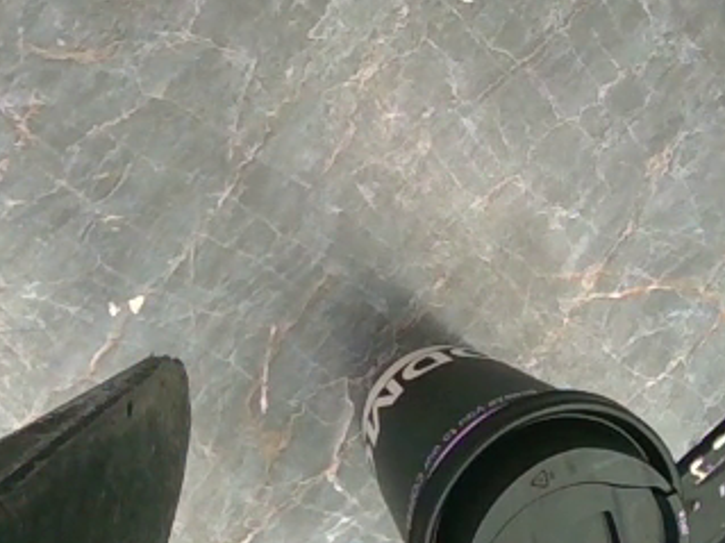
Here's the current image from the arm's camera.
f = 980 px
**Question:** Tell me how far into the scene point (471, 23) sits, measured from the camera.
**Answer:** In camera coordinates, point (471, 23) has a depth of 0.37 metres.

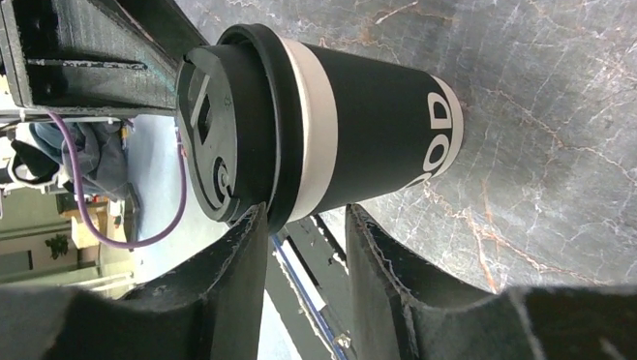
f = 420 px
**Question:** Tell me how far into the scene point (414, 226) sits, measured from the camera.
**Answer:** In camera coordinates, point (414, 226) has a depth of 0.25 metres.

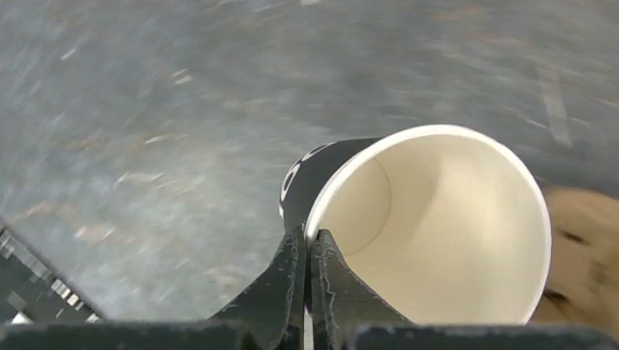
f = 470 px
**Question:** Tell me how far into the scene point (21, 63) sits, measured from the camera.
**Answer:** In camera coordinates, point (21, 63) has a depth of 0.43 metres.

